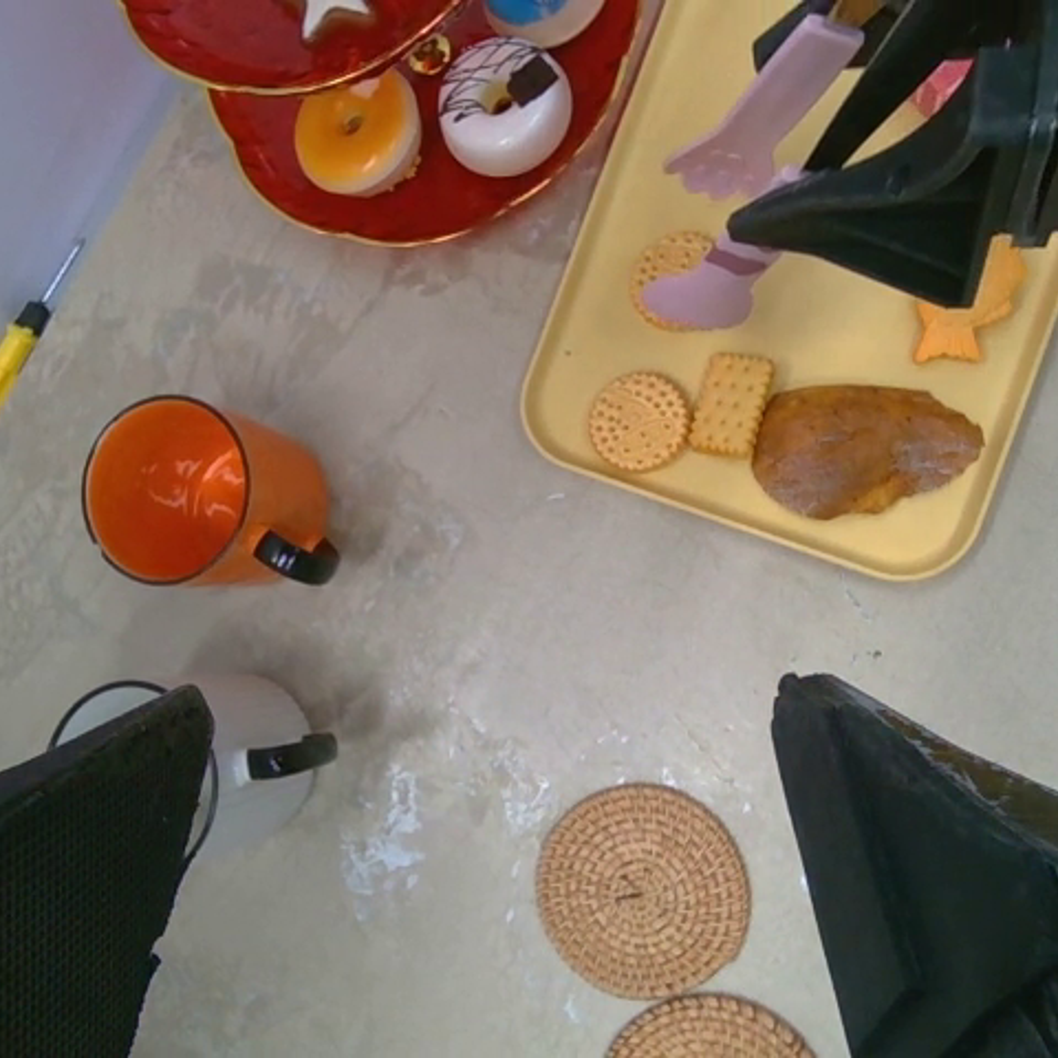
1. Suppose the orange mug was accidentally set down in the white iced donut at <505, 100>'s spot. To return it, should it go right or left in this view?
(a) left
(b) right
(a)
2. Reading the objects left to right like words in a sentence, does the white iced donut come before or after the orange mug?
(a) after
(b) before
(a)
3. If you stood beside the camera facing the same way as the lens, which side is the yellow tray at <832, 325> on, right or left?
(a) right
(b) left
(a)
